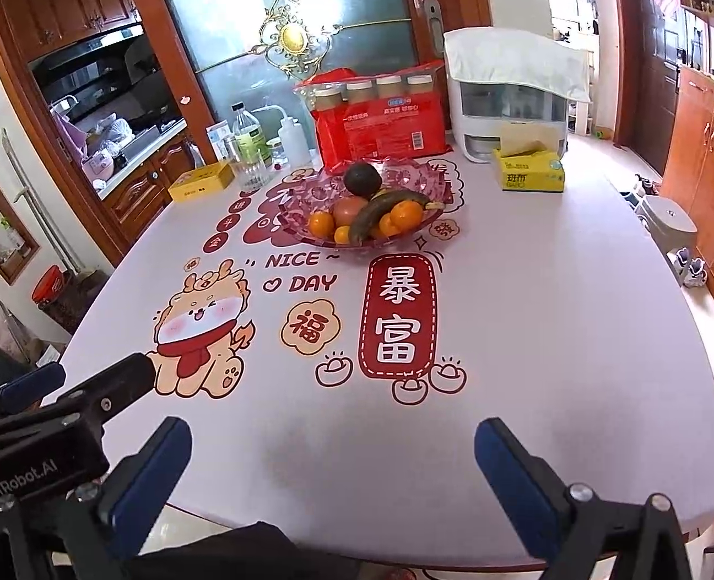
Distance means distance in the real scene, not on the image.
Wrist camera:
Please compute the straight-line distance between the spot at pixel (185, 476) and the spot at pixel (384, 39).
95.4 cm
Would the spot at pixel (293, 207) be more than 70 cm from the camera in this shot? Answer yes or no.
no
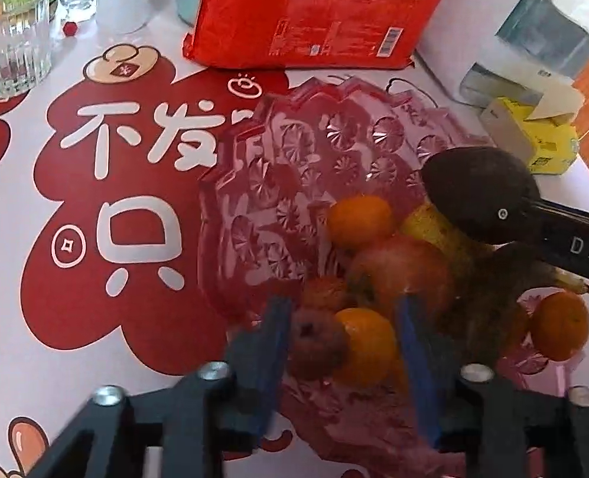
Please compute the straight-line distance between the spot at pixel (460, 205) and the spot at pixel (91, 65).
33.7 cm
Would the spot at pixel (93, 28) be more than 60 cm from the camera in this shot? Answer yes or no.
no
